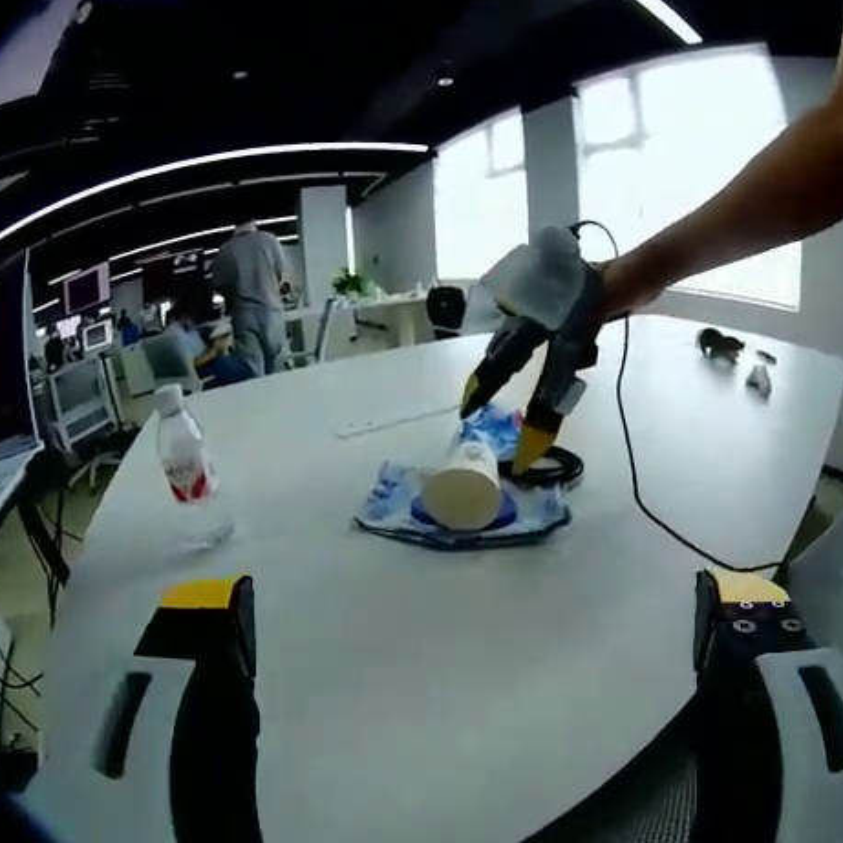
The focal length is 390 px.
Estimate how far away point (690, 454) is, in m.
0.480
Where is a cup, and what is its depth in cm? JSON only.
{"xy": [463, 487], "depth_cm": 34.4}
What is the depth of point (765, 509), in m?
0.341
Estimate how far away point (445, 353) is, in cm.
112.1
